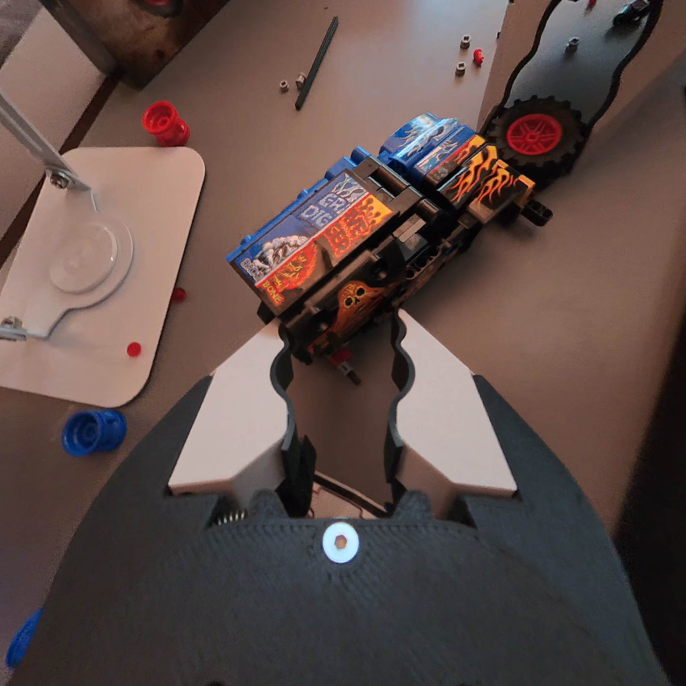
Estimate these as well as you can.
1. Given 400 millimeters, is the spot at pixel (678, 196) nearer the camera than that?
yes
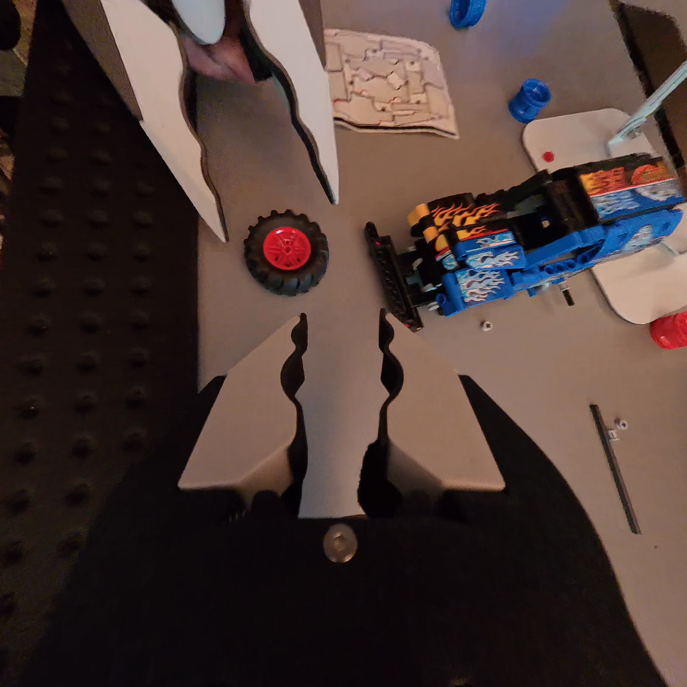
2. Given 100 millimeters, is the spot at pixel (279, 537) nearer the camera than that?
yes
